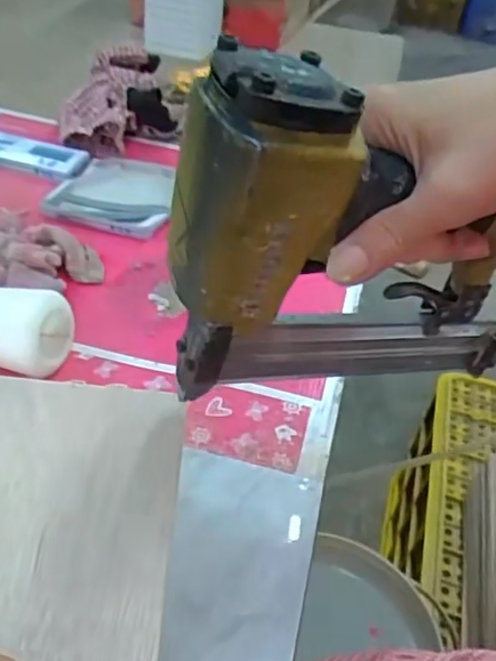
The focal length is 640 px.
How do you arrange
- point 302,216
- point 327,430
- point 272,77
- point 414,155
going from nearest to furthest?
point 272,77, point 302,216, point 414,155, point 327,430

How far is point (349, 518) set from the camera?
50.05 inches

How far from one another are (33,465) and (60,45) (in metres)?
1.078

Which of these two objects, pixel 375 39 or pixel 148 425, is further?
pixel 375 39

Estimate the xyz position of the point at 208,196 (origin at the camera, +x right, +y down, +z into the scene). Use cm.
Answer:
(-1.5, -5.0, 24.5)

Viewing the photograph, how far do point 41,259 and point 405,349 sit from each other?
351 mm

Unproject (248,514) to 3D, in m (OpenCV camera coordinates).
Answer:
(0.000, 0.117, 0.405)

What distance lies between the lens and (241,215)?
0.239 meters

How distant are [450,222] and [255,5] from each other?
3.444ft

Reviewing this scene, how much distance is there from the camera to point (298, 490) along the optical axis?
42.3cm

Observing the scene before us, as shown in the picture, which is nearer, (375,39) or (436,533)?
(436,533)

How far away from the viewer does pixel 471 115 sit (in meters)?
0.266

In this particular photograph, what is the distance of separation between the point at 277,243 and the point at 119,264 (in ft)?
1.325

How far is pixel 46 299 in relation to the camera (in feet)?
1.592

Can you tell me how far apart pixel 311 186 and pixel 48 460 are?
0.178 meters

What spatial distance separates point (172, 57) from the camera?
3.808ft

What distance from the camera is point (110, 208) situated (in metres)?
0.701

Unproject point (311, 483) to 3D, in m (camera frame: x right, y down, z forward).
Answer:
(0.043, 0.103, 0.428)

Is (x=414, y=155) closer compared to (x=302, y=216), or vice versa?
(x=302, y=216)

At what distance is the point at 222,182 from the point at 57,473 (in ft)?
0.521

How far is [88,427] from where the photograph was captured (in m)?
0.322

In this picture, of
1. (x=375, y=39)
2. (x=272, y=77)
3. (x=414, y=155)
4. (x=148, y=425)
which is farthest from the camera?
(x=375, y=39)

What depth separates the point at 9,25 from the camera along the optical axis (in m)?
1.143
